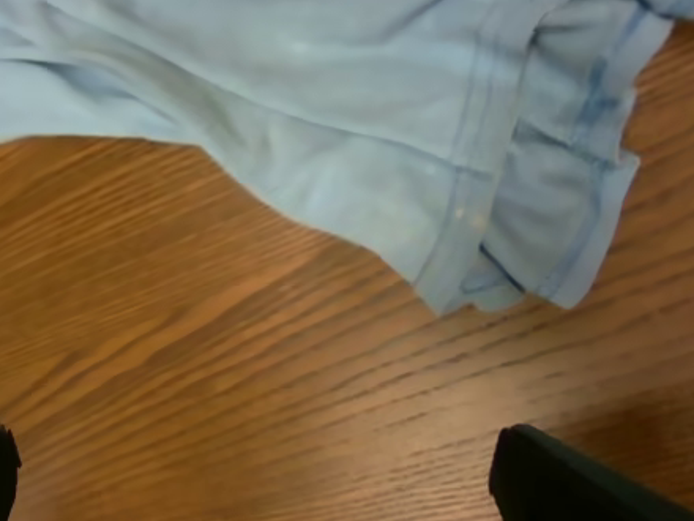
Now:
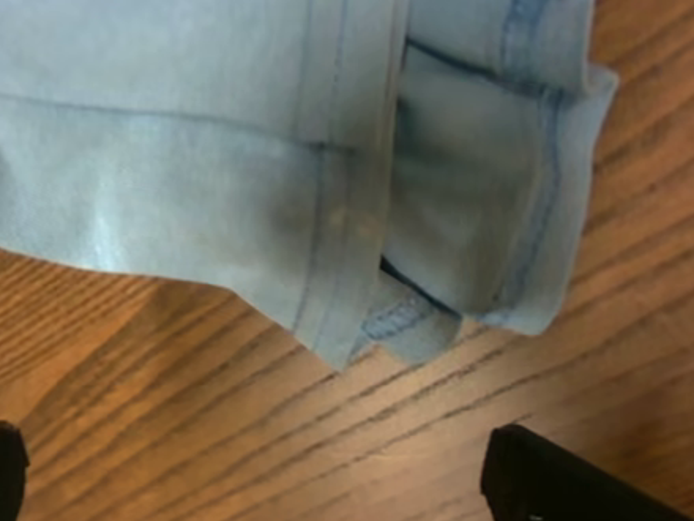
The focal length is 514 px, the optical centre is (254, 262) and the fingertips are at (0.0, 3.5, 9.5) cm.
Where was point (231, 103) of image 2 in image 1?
[415, 138]
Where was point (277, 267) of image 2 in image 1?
[415, 240]
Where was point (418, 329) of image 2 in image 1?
[496, 289]
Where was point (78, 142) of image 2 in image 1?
[318, 146]
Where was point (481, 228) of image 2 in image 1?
[544, 235]
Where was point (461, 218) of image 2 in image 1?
[532, 227]
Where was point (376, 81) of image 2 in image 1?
[500, 138]
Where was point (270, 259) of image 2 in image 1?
[412, 234]
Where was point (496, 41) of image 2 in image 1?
[569, 129]
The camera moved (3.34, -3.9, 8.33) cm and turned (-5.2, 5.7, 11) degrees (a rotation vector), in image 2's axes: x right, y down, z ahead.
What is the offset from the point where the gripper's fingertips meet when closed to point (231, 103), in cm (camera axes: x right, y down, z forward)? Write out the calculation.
Match in image 1: (415, 138)
Lens distortion: small
With the camera's turn undone = (415, 138) rotated by (5.2, -5.7, -11) degrees = (333, 67)
Shift in x = 333 − 231 = 102 px
Pixels from centre = 333 − 254 = 79 px
Depth = (focal length × move right − pixels from centre × move ahead) ÷ shift = (514 × 3.34 − 79 × 8.33) ÷ 102 = (1716.76 − 658.07) ÷ 102 = 1058.69 ÷ 102 = 10.4 cm
Right of the camera = (x − centre x) × depth ÷ focal length = (231 − 254) × 10.4 ÷ 514 = -0.5 cm
Down from the camera = (y − centre y) × depth ÷ focal length = (103 − 262) × 10.4 ÷ 514 = -3.2 cm
From the fingertips = (right, down, depth) − fingertips = (-0.5, -3.2, 10.4) − (0.0, 3.5, 9.5) = (-0.5, -6.7, 0.9) cm
Would the fingertips close on that exact spot? no
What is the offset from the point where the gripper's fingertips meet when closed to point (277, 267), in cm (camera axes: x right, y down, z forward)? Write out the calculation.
Match in image 1: (415, 240)
Lens distortion: small
With the camera's turn undone = (415, 240) rotated by (5.2, -5.7, -11) degrees = (351, 169)
Shift in y = 169 − 267 = -98 px
Pixels from centre = 169 − 262 = -93 px
Depth = (focal length × move down − pixels from centre × move ahead) ÷ shift = (514 × (-3.9) − (-93) × 8.33) ÷ (-98) = (-2004.6 − (-774.69)) ÷ (-98) = -1229.91 ÷ (-98) = 12.6 cm
Right of the camera = (x − centre x) × depth ÷ focal length = (277 − 254) × 12.6 ÷ 514 = 0.6 cm
Down from the camera = (y − centre y) × depth ÷ focal length = (267 − 262) × 12.6 ÷ 514 = 0.1 cm
From the fingertips = (right, down, depth) − fingertips = (0.6, 0.1, 12.6) − (0.0, 3.5, 9.5) = (0.6, -3.4, 3.1) cm
Would the fingertips close on that exact spot? no
